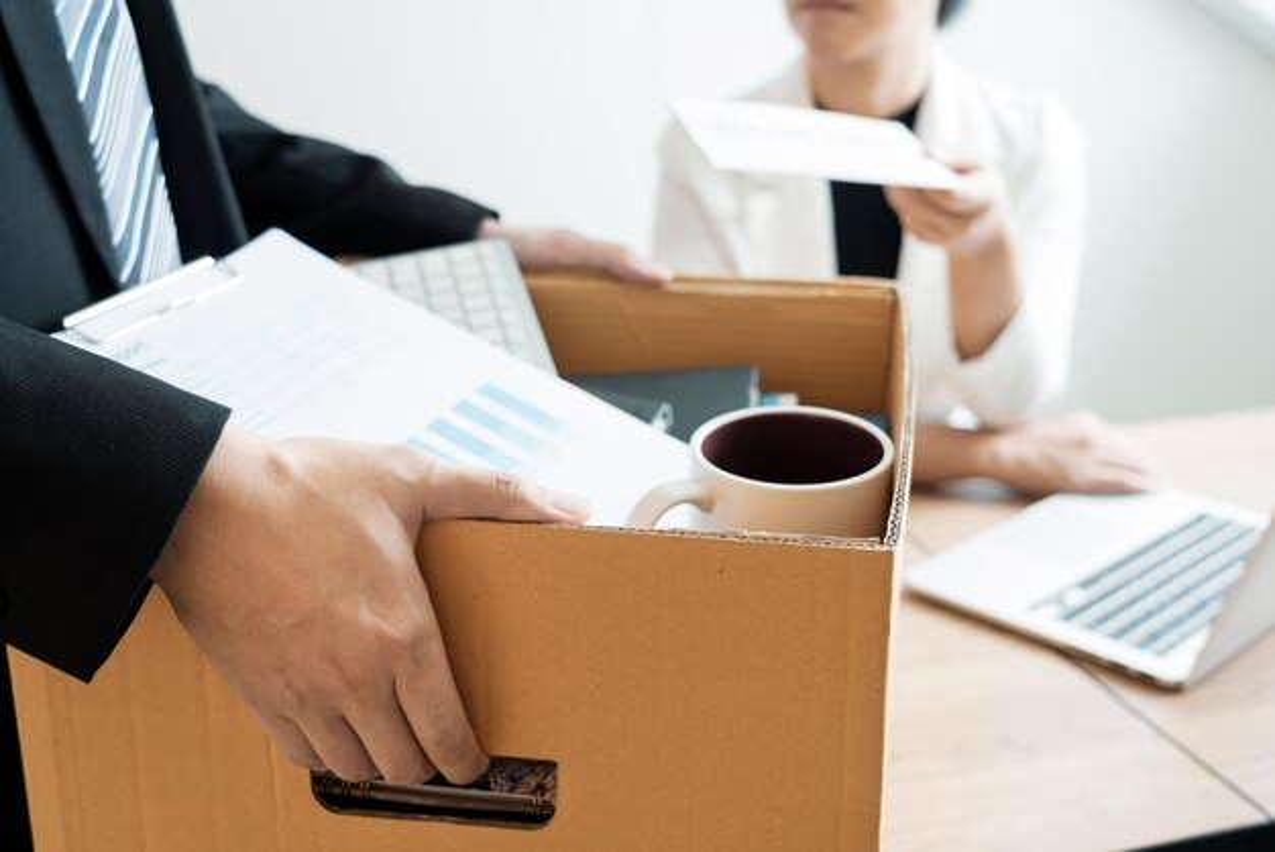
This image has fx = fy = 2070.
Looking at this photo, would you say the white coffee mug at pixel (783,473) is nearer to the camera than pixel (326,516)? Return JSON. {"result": false}
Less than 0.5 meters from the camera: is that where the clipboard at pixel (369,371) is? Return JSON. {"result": false}
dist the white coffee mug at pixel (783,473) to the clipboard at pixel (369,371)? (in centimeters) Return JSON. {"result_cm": 20.7}
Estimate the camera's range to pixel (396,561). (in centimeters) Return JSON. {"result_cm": 84.9}
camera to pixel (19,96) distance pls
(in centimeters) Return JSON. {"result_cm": 99.8}
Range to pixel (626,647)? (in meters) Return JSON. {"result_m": 0.856}
